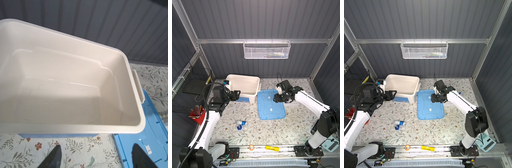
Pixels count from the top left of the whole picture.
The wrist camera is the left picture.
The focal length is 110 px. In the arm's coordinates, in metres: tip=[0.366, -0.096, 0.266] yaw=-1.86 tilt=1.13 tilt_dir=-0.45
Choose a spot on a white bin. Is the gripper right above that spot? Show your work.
White bin: pixel (58, 127)
Where the gripper would land: (64, 167)
Error right in the image: about -0.033 m
Error up in the image: about 0.040 m
Image right, in the arm's axes = (cos(yaw), sin(yaw)) = (cos(-1.86), sin(-1.86)) = (-0.285, -0.958)
Image up, in the arm's axes = (-sin(yaw), cos(yaw)) = (0.958, -0.285)
Move = error right * image right + error up * image up = -0.033 * (-0.285, -0.958) + 0.040 * (0.958, -0.285) = (0.048, 0.020) m
New position = tip + move = (0.366, -0.096) + (0.048, 0.020) = (0.414, -0.076) m
Length of the move = sqrt(0.048^2 + 0.020^2) = 0.052 m
Lined up (within 0.02 m)? 0.052 >= 0.02, so no
